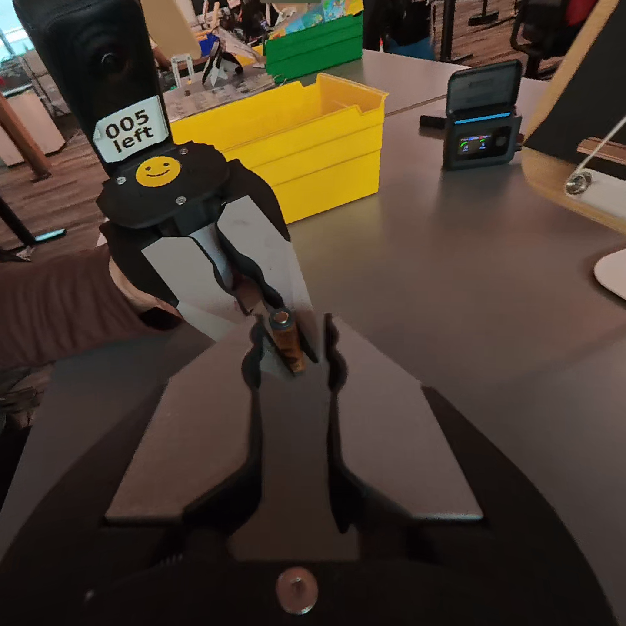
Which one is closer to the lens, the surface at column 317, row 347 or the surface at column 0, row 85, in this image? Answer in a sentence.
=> The surface at column 317, row 347 is the nearer one.
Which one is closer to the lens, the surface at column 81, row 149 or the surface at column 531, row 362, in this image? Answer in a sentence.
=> The surface at column 531, row 362 is the nearer one.
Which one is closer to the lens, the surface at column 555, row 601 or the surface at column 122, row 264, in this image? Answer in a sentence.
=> The surface at column 555, row 601 is the nearer one.
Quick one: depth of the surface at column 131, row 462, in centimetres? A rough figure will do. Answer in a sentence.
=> The surface at column 131, row 462 sits about 7 cm away.
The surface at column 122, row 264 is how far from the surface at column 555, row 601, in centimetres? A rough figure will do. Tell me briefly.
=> 20 cm
